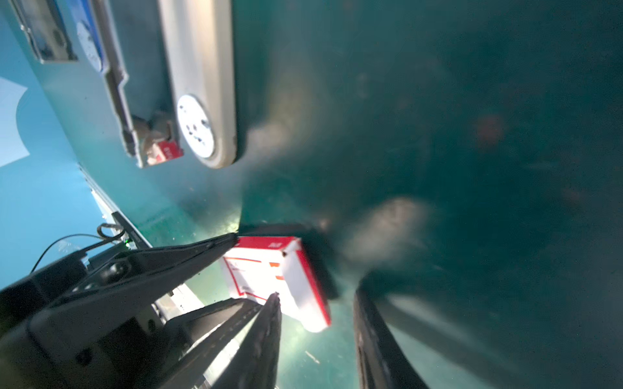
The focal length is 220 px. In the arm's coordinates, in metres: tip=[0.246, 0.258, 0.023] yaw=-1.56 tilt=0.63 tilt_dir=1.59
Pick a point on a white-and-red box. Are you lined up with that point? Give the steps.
White-and-red box: at (264, 265)
Spot straight below the gripper: (314, 298)
Gap right in the image ~ -0.026 m
Gap up in the image ~ 0.007 m
Image right, in the arm's axes = (cos(yaw), sin(yaw)) = (cos(-1.56), sin(-1.56)) = (0.011, -1.000)
Image up, in the arm's axes = (-sin(yaw), cos(yaw)) = (1.000, 0.011)
Move = gap right * image right + gap up * image up = -0.026 * (0.011, -1.000) + 0.007 * (1.000, 0.011) = (0.007, 0.026) m
Goal = tip + move = (0.246, 0.258) + (0.007, 0.026) = (0.253, 0.284) m
Distance to move = sqrt(0.007**2 + 0.026**2) = 0.027 m
Lined up (within 0.02 m)? 0.027 >= 0.02, so no
